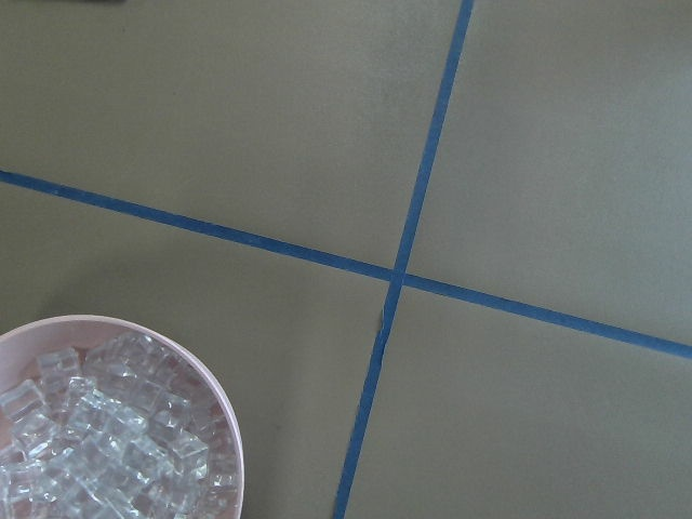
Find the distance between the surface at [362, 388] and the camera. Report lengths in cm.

40.1 centimetres.

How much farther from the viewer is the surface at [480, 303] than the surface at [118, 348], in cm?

6.3 centimetres.

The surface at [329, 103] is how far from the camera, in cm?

42.1 centimetres.

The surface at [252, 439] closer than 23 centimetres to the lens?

No.

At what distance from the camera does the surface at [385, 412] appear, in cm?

40.0 centimetres.

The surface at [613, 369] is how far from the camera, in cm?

40.4 centimetres.

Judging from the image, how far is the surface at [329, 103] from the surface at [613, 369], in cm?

32.0 centimetres.

